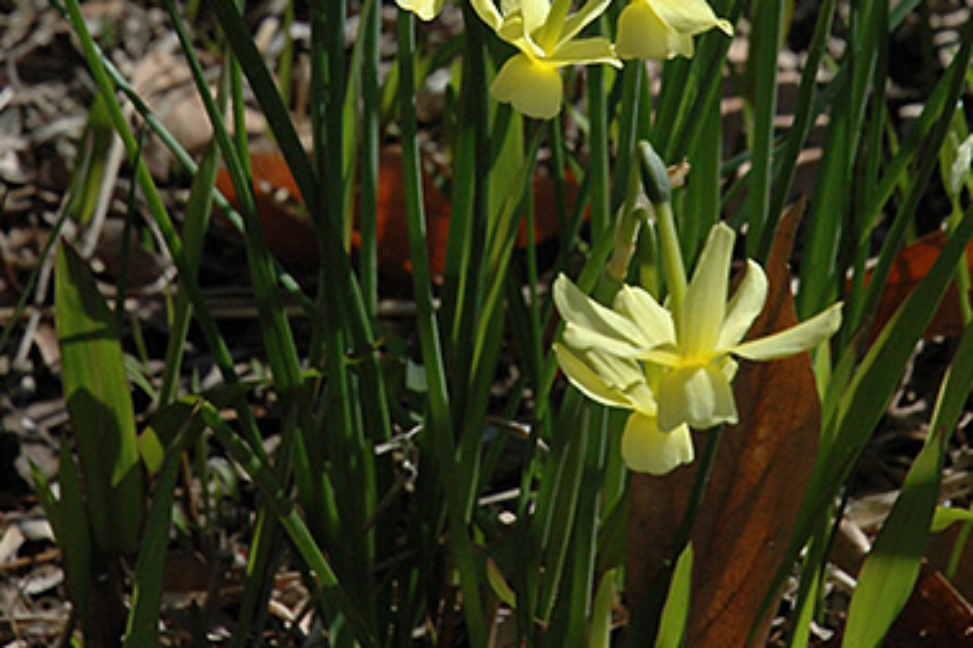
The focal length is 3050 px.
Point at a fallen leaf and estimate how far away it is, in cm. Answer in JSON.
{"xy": [736, 512], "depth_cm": 59.0}
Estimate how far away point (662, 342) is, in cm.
49.6
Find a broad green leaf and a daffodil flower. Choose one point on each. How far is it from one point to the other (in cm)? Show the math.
Broad green leaf: pixel (99, 406), depth ≈ 61.1 cm
Daffodil flower: pixel (674, 352), depth ≈ 49.7 cm
Difference across the image ≈ 11.3 cm
Depth difference = 61.1 - 49.7 = 11.4 cm
Straight-line distance = √(difference across the image² + depth difference²) = √(11.3² + 11.4²) = 16.1 cm
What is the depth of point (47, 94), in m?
0.852
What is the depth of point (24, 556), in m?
0.707
